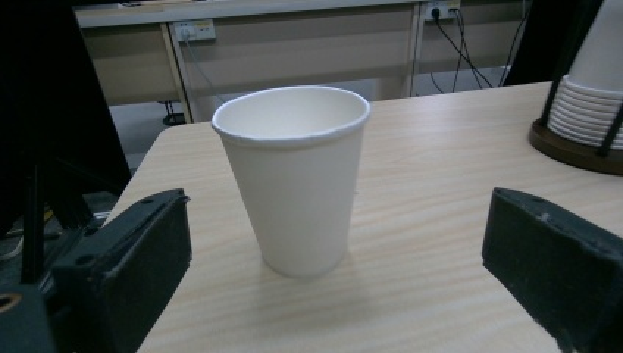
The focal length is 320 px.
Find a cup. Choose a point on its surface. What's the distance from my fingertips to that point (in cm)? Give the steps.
Where the fingertips would meet: pixel (338, 197), depth: about 11.4 cm
Cup: pixel (297, 177), depth: about 13.7 cm
Ahead = object depth - fingertip depth = 13.7 - 11.4 = 2.3 cm
Right of the fingertips: about -1.6 cm
Down from the fingertips: about -0.7 cm
Straight-line distance = sqrt(ahead^2 + right^2 + down^2) = sqrt(2.3^2 + (-1.6)^2 + (-0.7)^2) = 2.9 cm
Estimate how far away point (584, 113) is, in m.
0.258
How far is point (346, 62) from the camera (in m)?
1.618
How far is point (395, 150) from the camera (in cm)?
30.1
